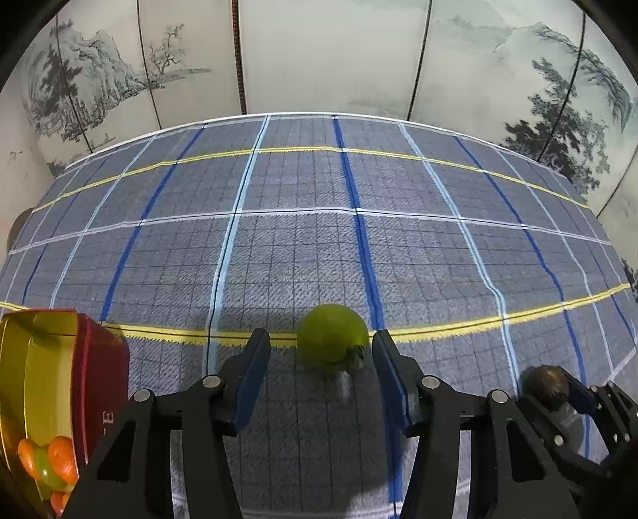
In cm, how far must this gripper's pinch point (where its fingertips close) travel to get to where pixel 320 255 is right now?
6.4

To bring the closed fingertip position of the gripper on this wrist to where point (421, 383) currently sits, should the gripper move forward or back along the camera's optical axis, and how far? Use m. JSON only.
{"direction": "back", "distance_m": 0.057}

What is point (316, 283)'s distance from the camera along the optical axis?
0.162m

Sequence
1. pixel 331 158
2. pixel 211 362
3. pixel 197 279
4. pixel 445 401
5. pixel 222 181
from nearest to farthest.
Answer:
pixel 445 401 < pixel 211 362 < pixel 197 279 < pixel 222 181 < pixel 331 158

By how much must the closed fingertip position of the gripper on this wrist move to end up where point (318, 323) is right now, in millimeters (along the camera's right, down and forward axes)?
(0, -10, -16)

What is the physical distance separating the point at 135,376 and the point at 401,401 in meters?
0.158

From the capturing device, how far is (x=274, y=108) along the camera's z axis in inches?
23.44

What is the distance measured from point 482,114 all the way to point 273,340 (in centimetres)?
82.4

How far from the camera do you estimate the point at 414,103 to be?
1.857ft

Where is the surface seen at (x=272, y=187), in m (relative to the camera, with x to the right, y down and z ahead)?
(-0.044, -0.078, 0.219)

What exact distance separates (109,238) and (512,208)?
460 millimetres

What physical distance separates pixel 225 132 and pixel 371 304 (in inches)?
12.25

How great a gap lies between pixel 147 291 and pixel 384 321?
0.173m

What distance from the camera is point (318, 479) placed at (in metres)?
0.095

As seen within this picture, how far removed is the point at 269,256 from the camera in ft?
0.570

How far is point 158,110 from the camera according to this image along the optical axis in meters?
0.666

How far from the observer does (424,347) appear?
0.139 metres

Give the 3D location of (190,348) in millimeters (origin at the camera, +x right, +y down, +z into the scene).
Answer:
(-81, 49, 133)

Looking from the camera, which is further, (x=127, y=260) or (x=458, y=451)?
(x=127, y=260)

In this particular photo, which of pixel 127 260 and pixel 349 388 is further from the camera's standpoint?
pixel 127 260

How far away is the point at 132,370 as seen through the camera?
11.9cm

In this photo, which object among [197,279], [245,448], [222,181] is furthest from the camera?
[222,181]

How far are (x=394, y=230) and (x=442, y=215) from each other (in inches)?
2.38

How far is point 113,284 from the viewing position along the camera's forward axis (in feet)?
0.502

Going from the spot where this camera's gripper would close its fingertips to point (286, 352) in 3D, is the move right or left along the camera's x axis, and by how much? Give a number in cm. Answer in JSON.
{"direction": "left", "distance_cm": 1.9}

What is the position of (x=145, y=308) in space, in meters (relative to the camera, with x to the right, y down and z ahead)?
(-0.127, 0.028, 0.144)

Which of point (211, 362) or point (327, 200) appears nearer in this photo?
point (211, 362)
